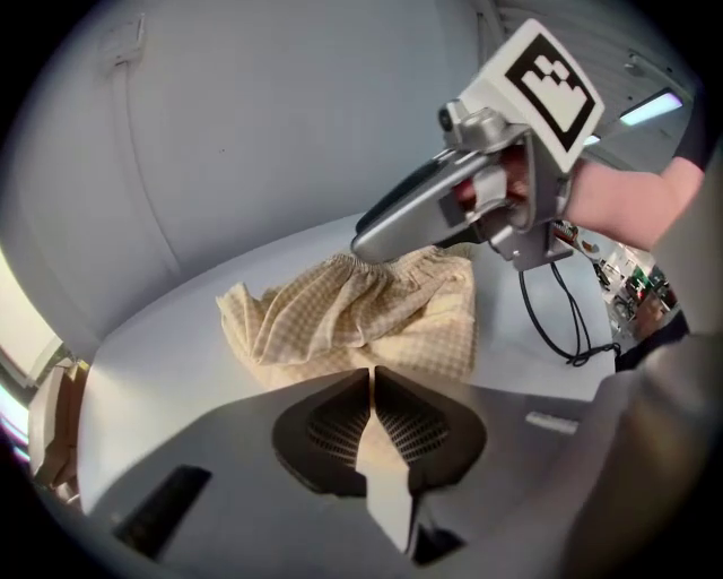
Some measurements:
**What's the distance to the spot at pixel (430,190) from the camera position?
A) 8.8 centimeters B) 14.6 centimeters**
A

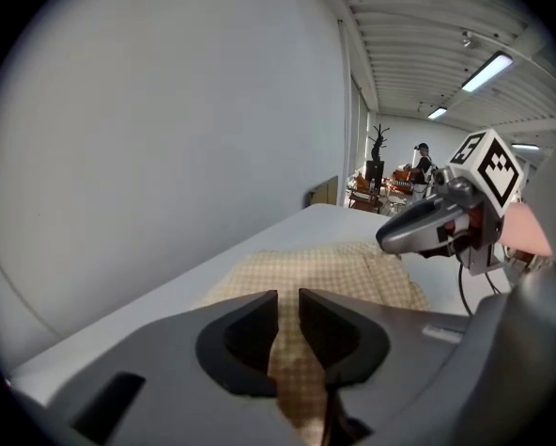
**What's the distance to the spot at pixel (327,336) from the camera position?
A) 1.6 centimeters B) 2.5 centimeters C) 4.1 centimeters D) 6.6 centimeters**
D

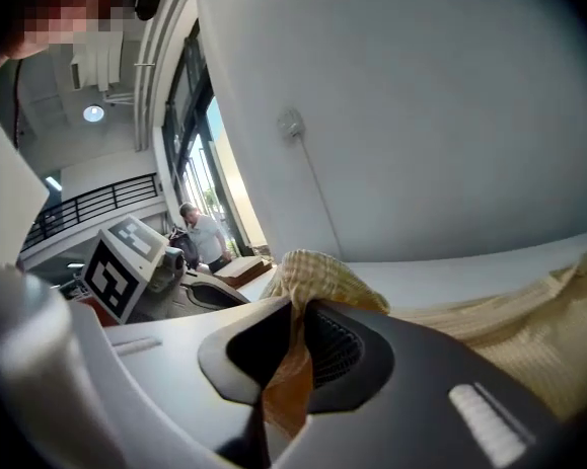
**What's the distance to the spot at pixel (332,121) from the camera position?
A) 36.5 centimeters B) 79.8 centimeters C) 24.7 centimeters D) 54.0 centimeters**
A

